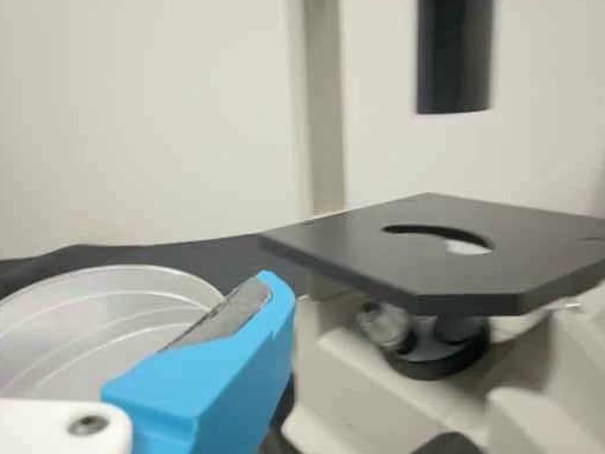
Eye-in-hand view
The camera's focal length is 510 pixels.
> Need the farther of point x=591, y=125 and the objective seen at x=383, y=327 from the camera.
Point x=591, y=125.
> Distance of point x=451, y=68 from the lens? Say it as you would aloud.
Thirty centimetres.
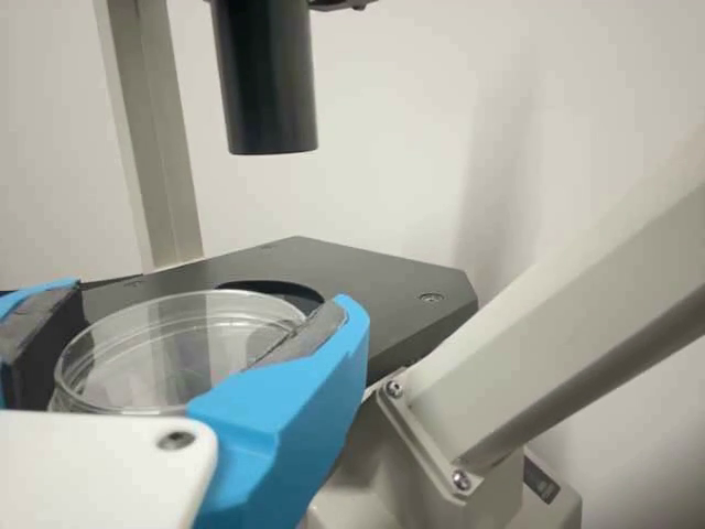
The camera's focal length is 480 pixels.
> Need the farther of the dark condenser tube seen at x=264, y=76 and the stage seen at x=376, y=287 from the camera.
The stage.
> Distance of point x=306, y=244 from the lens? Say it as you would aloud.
Thirty-six centimetres.
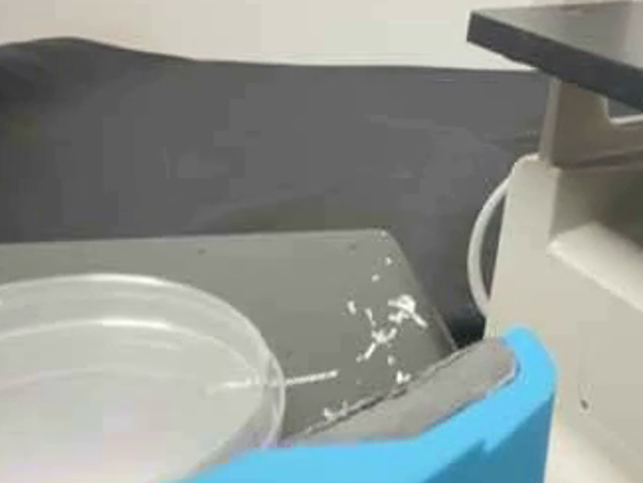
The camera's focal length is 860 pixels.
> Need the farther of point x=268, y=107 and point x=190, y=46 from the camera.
Point x=190, y=46.
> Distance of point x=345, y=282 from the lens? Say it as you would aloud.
Twenty-five centimetres.
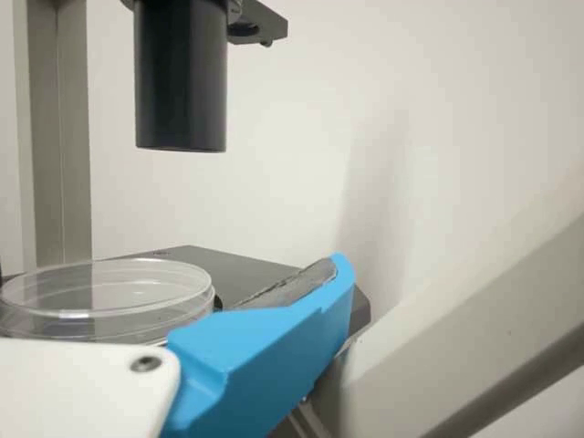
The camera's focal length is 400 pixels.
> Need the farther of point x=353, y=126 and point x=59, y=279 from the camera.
Point x=353, y=126.
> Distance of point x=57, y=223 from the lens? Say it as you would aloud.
Twenty-nine centimetres.
